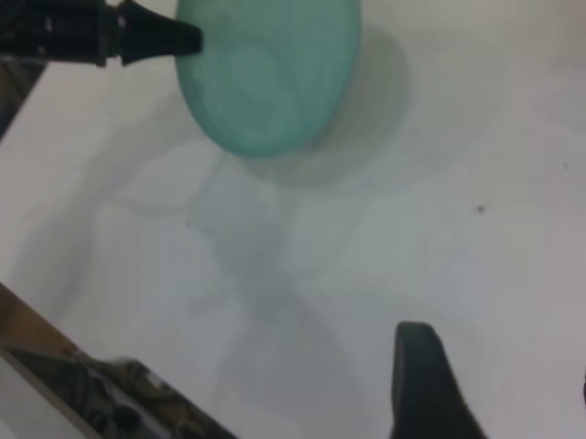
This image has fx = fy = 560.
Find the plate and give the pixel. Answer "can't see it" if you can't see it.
266,74

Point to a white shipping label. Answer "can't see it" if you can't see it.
can't see it

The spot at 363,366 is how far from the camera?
16.7 inches

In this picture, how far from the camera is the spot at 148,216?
24.2 inches

